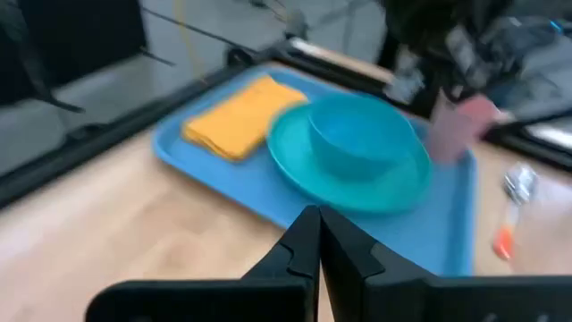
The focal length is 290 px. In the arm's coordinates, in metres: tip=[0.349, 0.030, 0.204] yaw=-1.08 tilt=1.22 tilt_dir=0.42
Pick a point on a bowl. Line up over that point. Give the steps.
Bowl: at (358, 134)
Where the gripper would land: below the picture
Error right in the picture ≈ 0.130 m
Error up in the picture ≈ 0.307 m
Picture right, in the arm's axes = (cos(yaw), sin(yaw)) = (cos(-1.08), sin(-1.08)) = (0.471, -0.882)
Picture up, in the arm's axes = (-sin(yaw), cos(yaw)) = (0.882, 0.471)
Move = error right × picture right + error up × picture up = 0.130 × (0.471, -0.882) + 0.307 × (0.882, 0.471) = (0.332, 0.030) m
New position = tip + move = (0.349, 0.030) + (0.332, 0.030) = (0.681, 0.060) m
Distance to move = √(0.332² + 0.030²) = 0.333 m
Lined up before the move (within 0.02 m)? 0.333 ≥ 0.02, so no
